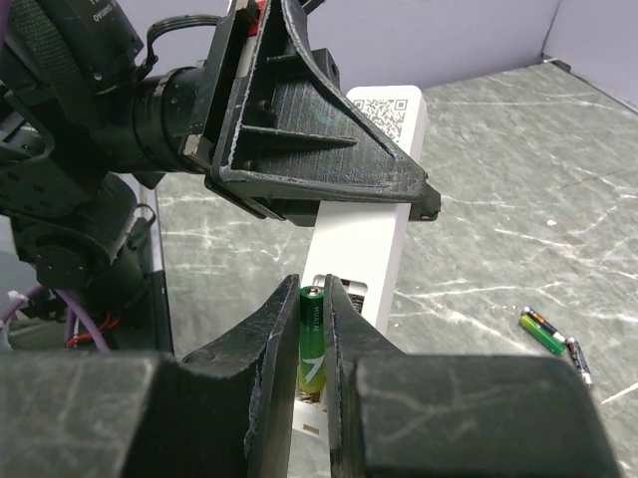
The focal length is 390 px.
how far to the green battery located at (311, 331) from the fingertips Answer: 0.017 m.
